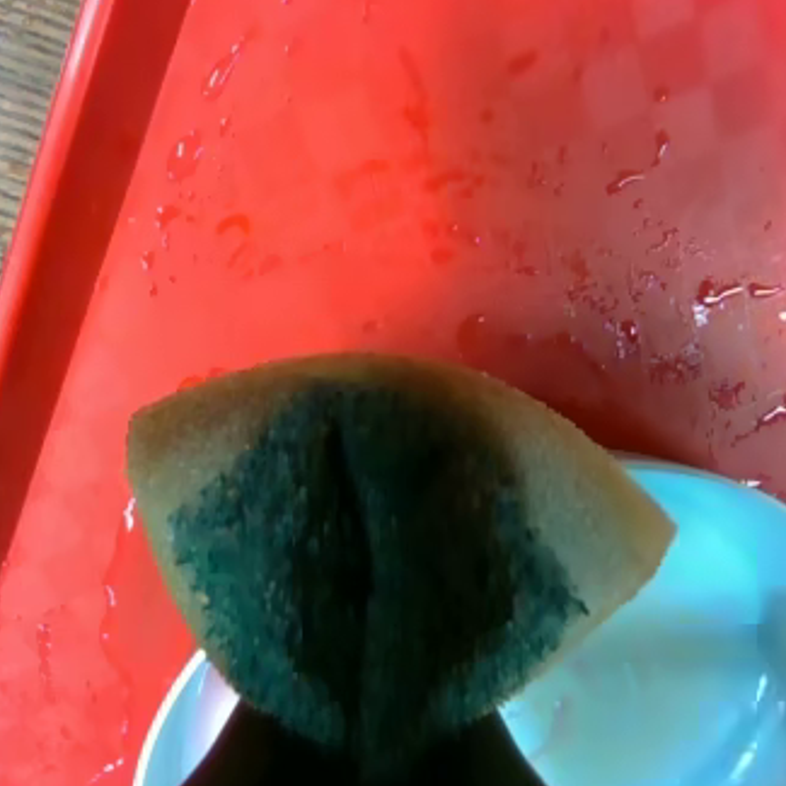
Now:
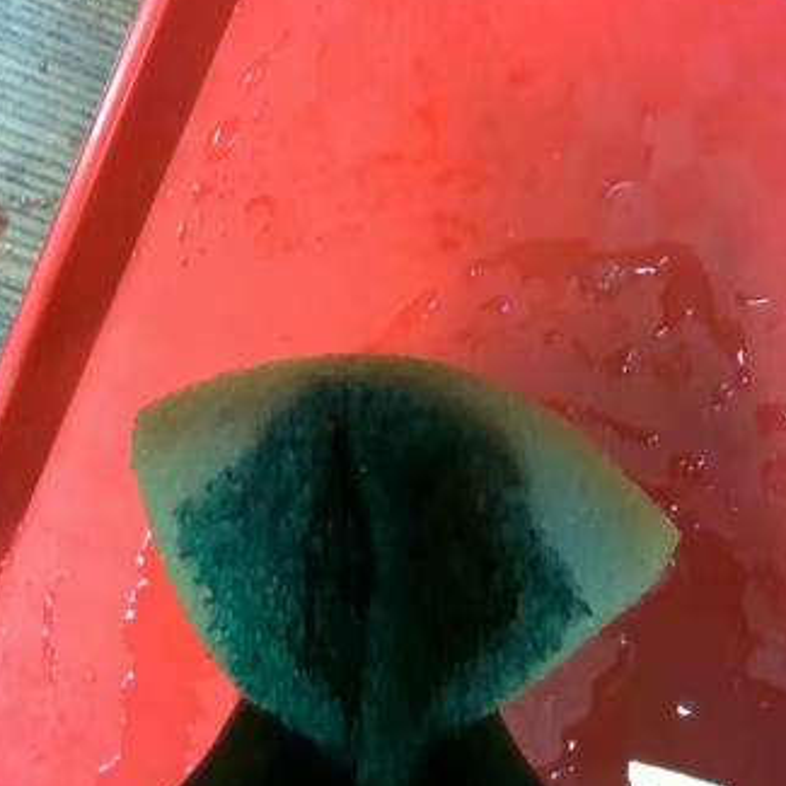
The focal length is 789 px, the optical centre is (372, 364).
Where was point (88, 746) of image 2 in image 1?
[95, 755]
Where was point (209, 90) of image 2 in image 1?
[165, 100]
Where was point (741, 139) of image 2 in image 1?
[763, 119]
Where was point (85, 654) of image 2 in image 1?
[84, 676]
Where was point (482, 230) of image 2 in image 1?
[479, 236]
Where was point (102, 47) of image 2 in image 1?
[38, 55]
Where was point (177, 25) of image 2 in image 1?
[123, 36]
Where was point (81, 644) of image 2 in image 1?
[79, 667]
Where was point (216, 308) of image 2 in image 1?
[192, 336]
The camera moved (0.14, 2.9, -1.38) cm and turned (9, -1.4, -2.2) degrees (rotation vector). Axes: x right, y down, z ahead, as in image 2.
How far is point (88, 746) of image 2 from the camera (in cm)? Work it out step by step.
Same point in image 1: (95, 755)
Lens distortion: small
Without the rotation = (95, 755) rotated by (-9, 1.4, 2.2) degrees = (72, 907)
Disparity in y = 907 - 746 = 161 px
Pixels from centre = 907 - 364 = 543 px
Depth = (focal length · move down - pixels from centre · move ahead) / disparity = (789 · 2.9 - 543 · (-1.38)) / 161 = (2288.1 - (-749.34)) / 161 = 3037.44 / 161 = 18.9 cm
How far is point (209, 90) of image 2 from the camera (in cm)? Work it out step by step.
Same point in image 1: (165, 100)
Lens distortion: small
Without the rotation = (165, 100) rotated by (-9, 1.4, 2.2) degrees = (201, 226)
Disparity in y = 226 - 90 = 136 px
Pixels from centre = 226 - 364 = -138 px
Depth = (focal length · move down - pixels from centre · move ahead) / disparity = (789 · 2.9 - (-138) · (-1.38)) / 136 = (2288.1 - 190.44) / 136 = 2097.66 / 136 = 15.4 cm
